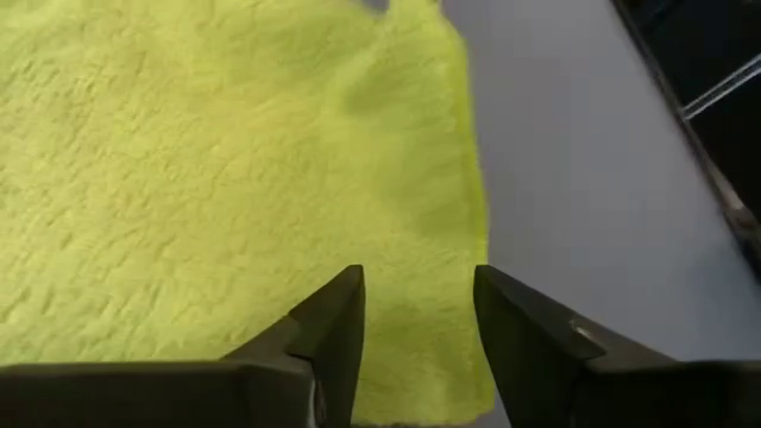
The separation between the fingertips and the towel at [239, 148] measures 7.6 centimeters.
